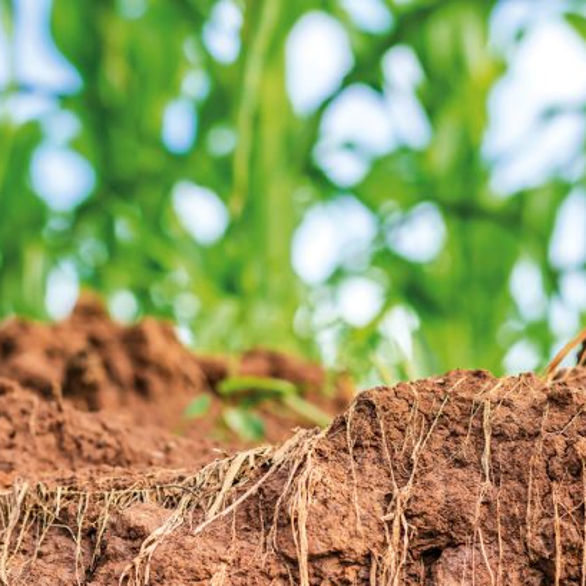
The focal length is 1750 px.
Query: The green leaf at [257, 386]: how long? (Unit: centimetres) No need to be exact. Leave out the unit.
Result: 6
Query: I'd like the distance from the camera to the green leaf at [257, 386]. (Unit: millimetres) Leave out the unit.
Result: 1345
